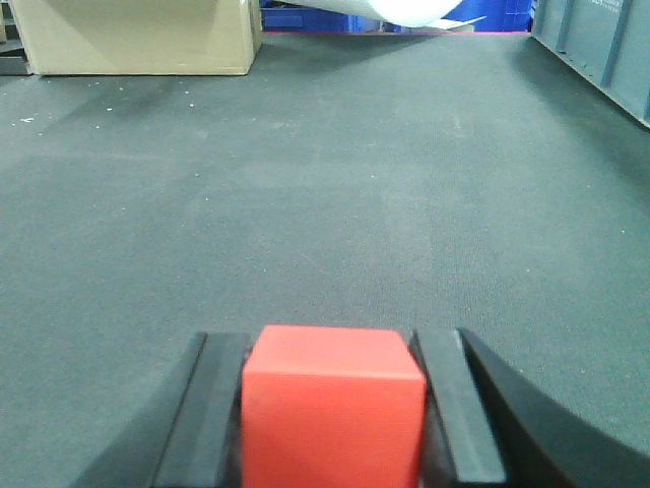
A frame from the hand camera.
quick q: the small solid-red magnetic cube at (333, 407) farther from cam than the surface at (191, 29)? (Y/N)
N
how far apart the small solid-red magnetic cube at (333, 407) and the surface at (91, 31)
1.104 m
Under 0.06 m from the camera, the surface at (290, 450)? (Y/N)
N
